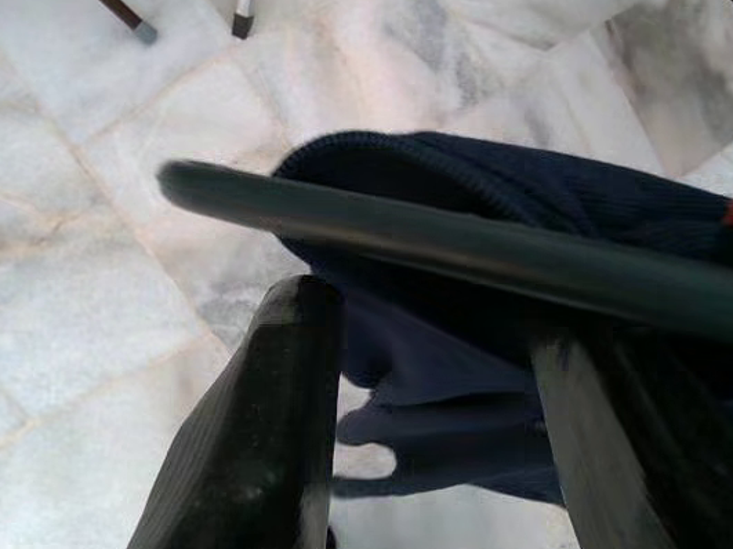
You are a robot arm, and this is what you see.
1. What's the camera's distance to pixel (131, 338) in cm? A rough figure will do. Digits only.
70
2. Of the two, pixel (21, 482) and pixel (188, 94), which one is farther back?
pixel (188, 94)
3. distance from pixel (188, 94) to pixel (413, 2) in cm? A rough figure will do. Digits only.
38
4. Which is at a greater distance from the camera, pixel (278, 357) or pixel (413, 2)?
pixel (413, 2)
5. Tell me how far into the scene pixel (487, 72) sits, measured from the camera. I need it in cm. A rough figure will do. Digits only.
85
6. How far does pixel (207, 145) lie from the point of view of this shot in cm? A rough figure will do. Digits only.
75
